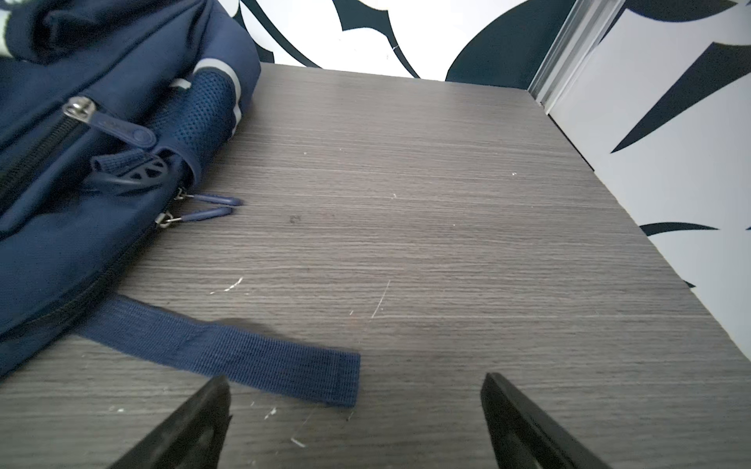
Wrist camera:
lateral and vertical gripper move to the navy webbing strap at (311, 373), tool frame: 2.9 cm left, 3.3 cm down
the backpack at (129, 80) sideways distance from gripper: 15.7 cm left
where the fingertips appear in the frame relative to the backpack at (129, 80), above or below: below
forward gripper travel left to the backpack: 13.3 cm
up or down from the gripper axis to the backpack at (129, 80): up
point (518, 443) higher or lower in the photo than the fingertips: lower
